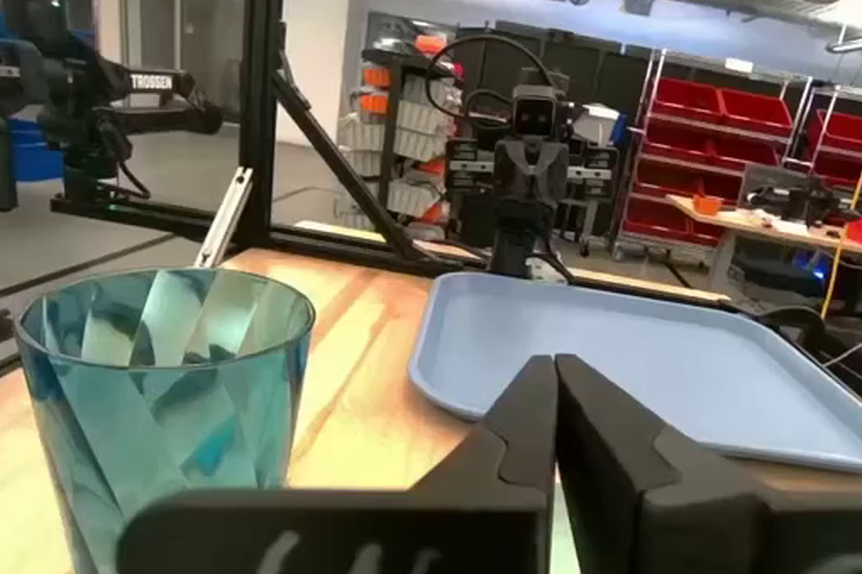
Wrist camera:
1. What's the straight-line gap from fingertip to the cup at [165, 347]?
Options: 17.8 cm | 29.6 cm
17.8 cm
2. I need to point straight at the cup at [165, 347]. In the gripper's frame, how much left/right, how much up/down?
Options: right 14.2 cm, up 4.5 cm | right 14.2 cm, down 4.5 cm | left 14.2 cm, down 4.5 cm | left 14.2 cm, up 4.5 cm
left 14.2 cm, down 4.5 cm
